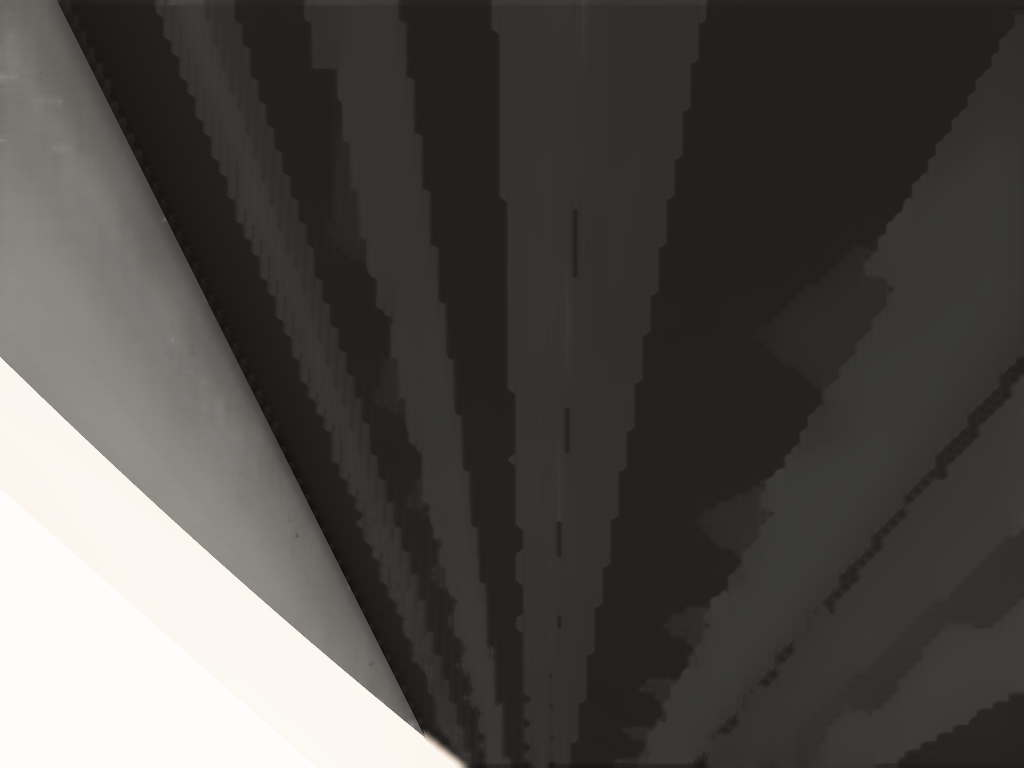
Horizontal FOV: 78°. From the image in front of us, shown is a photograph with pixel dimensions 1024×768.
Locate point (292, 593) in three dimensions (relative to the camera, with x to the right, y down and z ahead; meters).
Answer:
(-0.117, 0.112, 0.336)

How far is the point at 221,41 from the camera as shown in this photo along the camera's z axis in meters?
0.13

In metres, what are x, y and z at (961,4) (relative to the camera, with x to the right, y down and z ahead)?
(0.044, -0.037, 0.062)

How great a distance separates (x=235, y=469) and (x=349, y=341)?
119mm

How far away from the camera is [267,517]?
0.29m

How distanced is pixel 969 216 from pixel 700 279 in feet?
0.12

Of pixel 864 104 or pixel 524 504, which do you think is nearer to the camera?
pixel 864 104

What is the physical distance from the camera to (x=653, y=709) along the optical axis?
23.4cm

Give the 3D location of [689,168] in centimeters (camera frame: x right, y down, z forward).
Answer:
(2.5, -3.0, 8.9)

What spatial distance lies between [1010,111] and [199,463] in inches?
10.11

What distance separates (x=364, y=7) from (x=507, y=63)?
28 millimetres

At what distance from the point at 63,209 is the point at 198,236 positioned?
0.03 metres

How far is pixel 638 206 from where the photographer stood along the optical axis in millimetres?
98

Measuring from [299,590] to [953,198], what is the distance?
342 millimetres

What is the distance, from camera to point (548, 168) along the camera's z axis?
0.10 meters

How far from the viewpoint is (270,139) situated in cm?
13.9

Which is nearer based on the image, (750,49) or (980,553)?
(750,49)

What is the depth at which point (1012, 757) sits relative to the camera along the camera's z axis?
0.440 feet

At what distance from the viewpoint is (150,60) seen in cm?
14.5

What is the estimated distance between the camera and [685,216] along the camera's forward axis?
9.4 cm

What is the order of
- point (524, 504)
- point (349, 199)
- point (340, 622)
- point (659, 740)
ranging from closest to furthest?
point (349, 199) < point (524, 504) < point (659, 740) < point (340, 622)

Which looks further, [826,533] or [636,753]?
[636,753]

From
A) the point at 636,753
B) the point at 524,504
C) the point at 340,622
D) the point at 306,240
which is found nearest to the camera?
the point at 306,240
